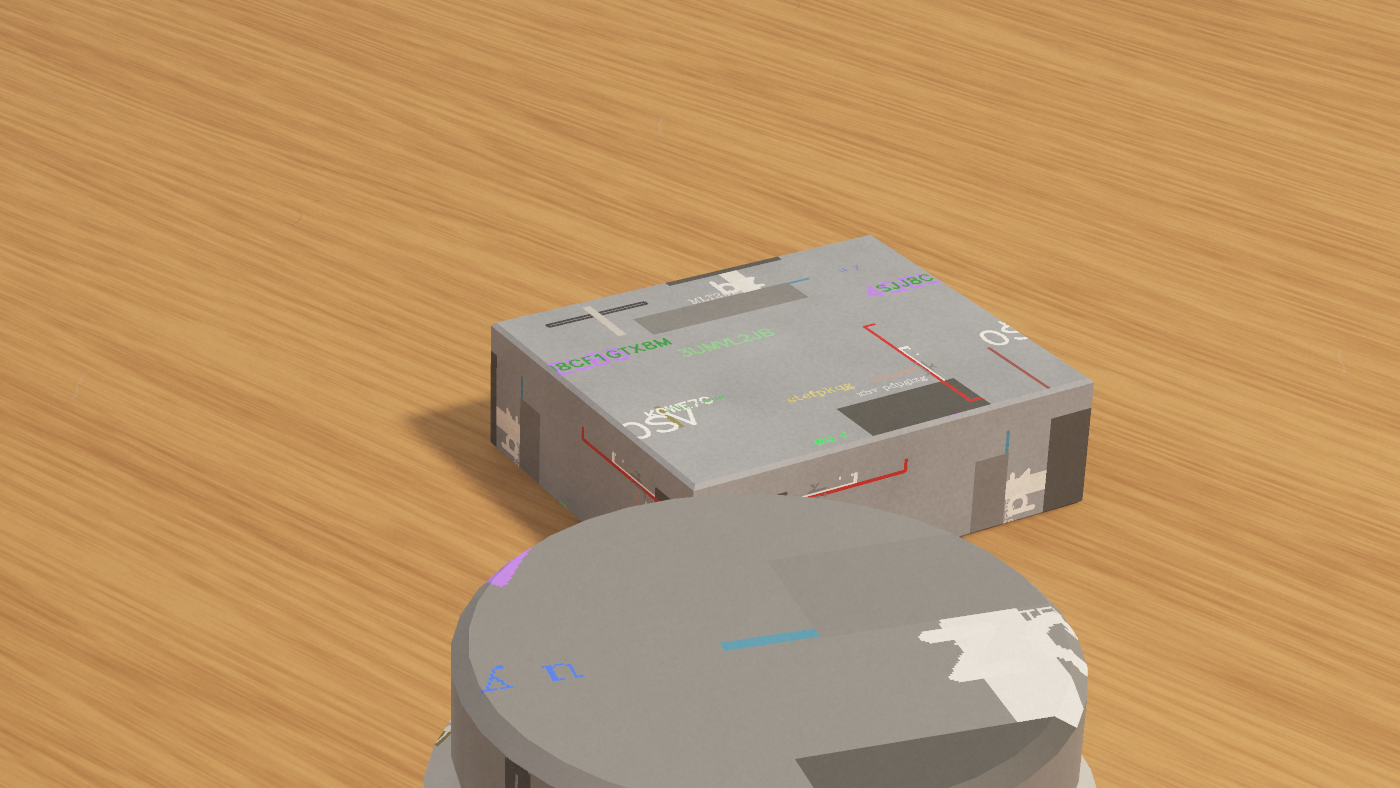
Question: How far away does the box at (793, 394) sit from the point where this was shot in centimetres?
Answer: 61.6

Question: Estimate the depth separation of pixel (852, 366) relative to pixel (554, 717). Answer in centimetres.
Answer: 27.1

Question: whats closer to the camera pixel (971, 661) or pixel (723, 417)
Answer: pixel (971, 661)

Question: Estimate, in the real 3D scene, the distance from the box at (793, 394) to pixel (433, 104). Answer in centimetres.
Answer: 21.7

